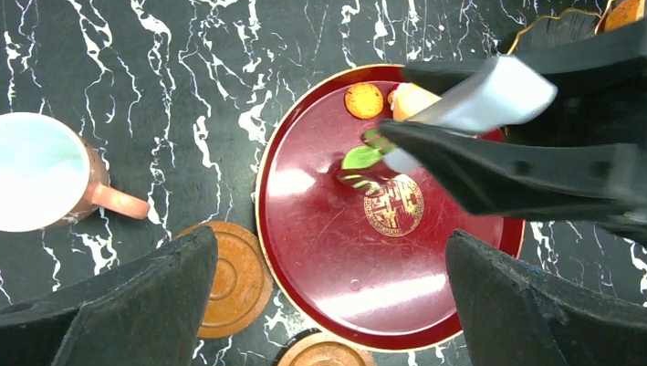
Measured from the camera, the farther of the red tray @ [422, 282] and the spot at pixel [129, 278] is the red tray @ [422, 282].
In this image, the depth of the pink cup @ [25, 172] is roughly 32 cm.
Looking through the camera, the spot at pixel [105, 4] is about 40 cm away.
In camera coordinates, the orange pastries @ [363, 100] has a depth of 43 cm.
From where the picture was taken, the spot at pixel [234, 81] is about 41 cm away.
The estimated depth of the spot at pixel [167, 6] from the camera is 41 cm.
Relative to the camera, the spot at pixel [333, 5] sits at a depth of 45 cm.
